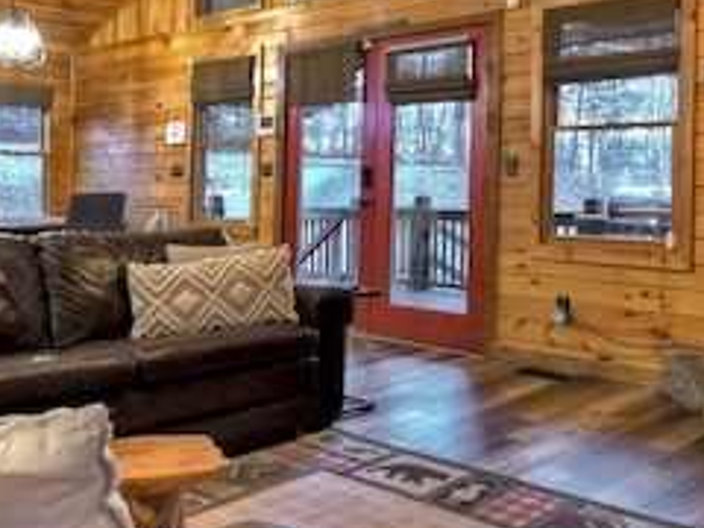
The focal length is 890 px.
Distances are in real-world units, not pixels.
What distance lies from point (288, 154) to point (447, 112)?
1495 mm

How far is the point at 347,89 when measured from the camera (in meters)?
6.07

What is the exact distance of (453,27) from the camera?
5468 mm

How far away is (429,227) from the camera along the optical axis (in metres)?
5.79

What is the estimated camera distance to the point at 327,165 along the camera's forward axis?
6418 mm

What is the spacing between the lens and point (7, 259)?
3594 millimetres

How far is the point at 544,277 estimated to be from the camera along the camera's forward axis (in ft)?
16.8

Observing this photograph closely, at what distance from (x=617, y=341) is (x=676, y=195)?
2.85 ft

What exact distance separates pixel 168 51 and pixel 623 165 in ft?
14.3

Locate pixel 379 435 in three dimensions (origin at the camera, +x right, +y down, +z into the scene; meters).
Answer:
(0.13, 0.71, 3.85)

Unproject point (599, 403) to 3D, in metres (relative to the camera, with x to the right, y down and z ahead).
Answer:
(1.22, 0.67, 4.40)

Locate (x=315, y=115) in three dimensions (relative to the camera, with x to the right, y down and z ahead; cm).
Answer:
(-26, -111, 647)

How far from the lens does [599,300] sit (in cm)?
488

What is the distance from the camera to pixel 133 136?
7.92m

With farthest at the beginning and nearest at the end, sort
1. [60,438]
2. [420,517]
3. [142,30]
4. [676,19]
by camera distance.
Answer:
[142,30], [676,19], [420,517], [60,438]

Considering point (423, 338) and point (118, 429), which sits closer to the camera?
point (118, 429)

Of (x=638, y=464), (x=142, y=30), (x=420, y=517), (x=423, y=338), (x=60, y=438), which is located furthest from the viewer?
(x=142, y=30)

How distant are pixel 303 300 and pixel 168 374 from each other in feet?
2.56

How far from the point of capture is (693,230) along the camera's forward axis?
446cm

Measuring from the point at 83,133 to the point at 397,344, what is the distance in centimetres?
428

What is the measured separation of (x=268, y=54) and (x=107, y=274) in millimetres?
3393

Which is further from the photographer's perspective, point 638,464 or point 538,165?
point 538,165

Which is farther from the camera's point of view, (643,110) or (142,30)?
(142,30)
